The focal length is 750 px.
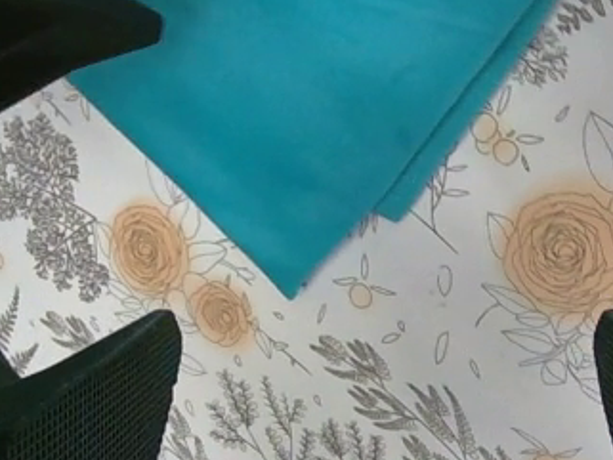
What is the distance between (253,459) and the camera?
316 mm

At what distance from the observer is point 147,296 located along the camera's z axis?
0.33 meters

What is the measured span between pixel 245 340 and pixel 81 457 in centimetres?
19.8

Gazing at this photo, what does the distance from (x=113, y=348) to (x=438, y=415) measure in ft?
0.56

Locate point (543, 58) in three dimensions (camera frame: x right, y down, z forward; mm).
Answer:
(73, -53, 224)

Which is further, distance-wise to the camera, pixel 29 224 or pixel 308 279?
pixel 29 224

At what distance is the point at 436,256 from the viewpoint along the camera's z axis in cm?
25.6

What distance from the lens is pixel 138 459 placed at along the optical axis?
0.13 m

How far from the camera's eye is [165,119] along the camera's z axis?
0.956 feet

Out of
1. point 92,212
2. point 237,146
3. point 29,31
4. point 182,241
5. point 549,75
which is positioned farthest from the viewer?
point 92,212

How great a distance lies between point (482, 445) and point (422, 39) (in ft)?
0.47

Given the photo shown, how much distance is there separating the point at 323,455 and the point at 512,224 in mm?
124

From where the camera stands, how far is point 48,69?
8.53 inches

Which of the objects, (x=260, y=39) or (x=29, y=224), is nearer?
(x=260, y=39)

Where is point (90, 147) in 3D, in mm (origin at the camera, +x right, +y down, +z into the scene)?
(-88, -34, 323)

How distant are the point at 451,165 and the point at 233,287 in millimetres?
104

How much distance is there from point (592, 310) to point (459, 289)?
0.148ft

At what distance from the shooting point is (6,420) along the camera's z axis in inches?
3.67

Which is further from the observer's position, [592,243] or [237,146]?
[237,146]

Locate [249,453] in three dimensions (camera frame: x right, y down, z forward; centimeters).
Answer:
(-2.3, 9.3, 31.6)

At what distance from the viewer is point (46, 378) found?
0.363ft

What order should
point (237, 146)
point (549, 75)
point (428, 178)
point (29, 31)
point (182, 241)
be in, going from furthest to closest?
point (182, 241) > point (237, 146) > point (428, 178) > point (549, 75) > point (29, 31)

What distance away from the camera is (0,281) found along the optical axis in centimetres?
36.9
